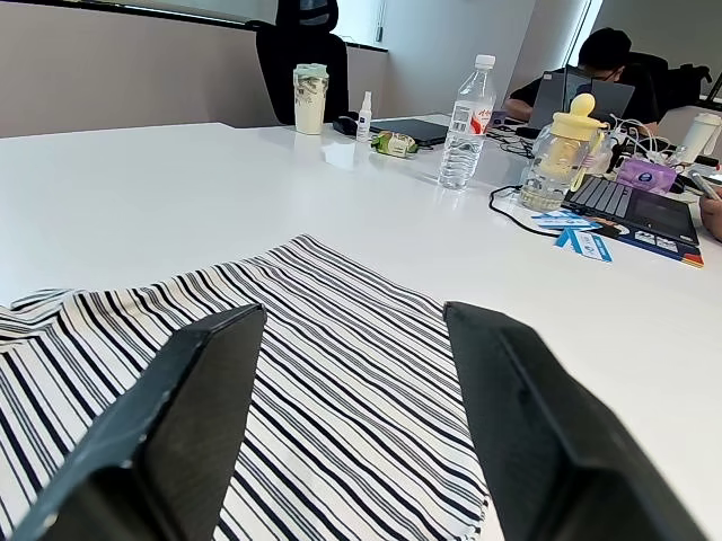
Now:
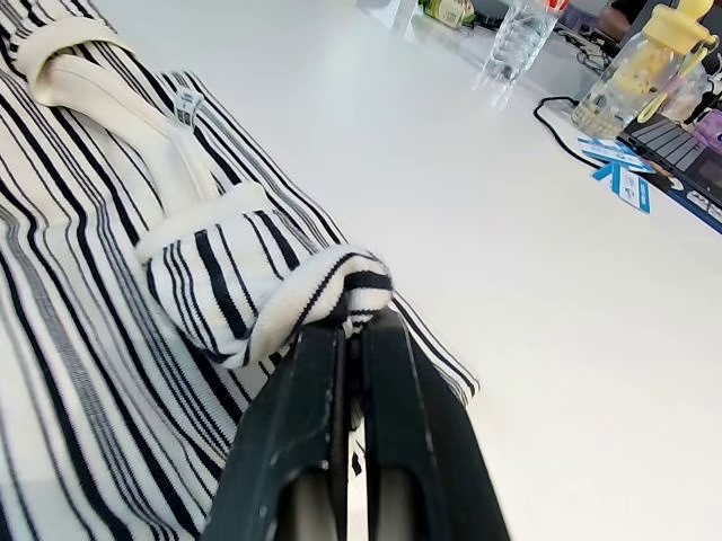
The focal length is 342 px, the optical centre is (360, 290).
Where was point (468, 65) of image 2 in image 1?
[423, 183]
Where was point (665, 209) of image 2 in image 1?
[622, 253]
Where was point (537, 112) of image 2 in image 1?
[492, 205]
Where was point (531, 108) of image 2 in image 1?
[486, 203]
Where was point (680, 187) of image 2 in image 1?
[627, 231]
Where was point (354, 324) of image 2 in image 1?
moved
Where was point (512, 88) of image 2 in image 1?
[465, 191]
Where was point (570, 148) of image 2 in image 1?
[528, 226]
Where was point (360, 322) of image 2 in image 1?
moved
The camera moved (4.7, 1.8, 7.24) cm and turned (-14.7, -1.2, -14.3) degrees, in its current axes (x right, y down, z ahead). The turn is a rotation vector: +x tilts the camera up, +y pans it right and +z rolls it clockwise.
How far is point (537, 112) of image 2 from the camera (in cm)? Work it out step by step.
Match in image 1: (492, 205)
Lens distortion: small
Without the rotation = (492, 205) rotated by (14.7, 1.2, 14.3) degrees = (543, 145)
Shift in y = 145 - 112 = 33 px
Pixels from centre = 145 - 290 = -145 px
Depth = (focal length * move down - pixels from centre * move ahead) / shift = (342 * 1.8 - (-145) * 7.24) / 33 = (615.6 - (-1049.8)) / 33 = 1665.4 / 33 = 50.5 cm
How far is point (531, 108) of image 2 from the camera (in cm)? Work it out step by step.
Match in image 1: (486, 203)
Lens distortion: small
Without the rotation = (486, 203) rotated by (14.7, 1.2, 14.3) degrees = (537, 141)
Shift in y = 141 - 108 = 33 px
Pixels from centre = 141 - 290 = -149 px
Depth = (focal length * move down - pixels from centre * move ahead) / shift = (342 * 1.8 - (-149) * 7.24) / 33 = (615.6 - (-1078.76)) / 33 = 1694.36 / 33 = 51.3 cm
